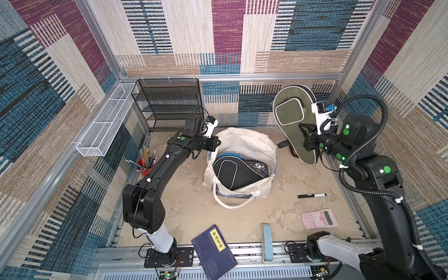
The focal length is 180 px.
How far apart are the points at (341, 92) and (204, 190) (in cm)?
94.9
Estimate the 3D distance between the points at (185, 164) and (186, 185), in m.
0.138
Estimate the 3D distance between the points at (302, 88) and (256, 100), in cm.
57.9
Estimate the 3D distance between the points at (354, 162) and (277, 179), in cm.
59.5
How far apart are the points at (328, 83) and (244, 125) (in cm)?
56.5
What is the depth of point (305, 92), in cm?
53.2
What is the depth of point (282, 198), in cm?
91.7
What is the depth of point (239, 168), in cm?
87.6
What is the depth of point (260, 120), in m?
1.241
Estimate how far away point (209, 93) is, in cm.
106.3
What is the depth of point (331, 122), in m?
0.483
